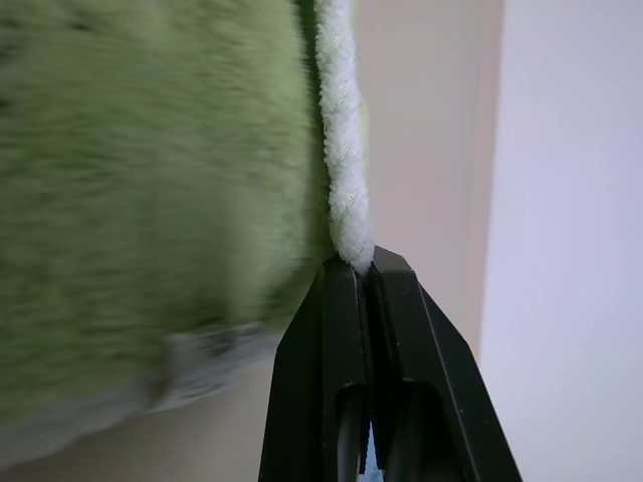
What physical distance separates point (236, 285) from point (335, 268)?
20 millimetres

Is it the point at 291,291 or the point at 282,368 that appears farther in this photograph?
the point at 291,291

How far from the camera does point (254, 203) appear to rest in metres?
0.080

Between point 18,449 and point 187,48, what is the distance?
3.05 inches

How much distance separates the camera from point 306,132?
8.6cm

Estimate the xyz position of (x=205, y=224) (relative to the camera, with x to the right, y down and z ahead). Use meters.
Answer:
(-0.020, -0.003, 0.073)

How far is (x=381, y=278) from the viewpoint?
7.3 cm

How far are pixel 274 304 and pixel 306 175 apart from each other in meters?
0.030

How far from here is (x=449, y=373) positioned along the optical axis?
61mm

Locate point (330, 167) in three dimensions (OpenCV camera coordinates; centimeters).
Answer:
(0.3, -1.6, 8.8)

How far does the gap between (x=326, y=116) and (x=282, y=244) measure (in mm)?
30

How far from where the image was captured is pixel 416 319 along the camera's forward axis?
6.6 cm

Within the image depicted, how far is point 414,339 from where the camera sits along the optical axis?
63mm

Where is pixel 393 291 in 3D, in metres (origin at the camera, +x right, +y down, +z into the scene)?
(0.014, 0.009, 0.070)

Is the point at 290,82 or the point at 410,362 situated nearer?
the point at 410,362

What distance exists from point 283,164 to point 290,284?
2.7 cm

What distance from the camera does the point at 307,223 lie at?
0.089 meters

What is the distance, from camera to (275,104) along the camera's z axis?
8.1cm

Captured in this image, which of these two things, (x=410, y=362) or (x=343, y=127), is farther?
(x=343, y=127)

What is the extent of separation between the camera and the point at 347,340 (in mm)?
63
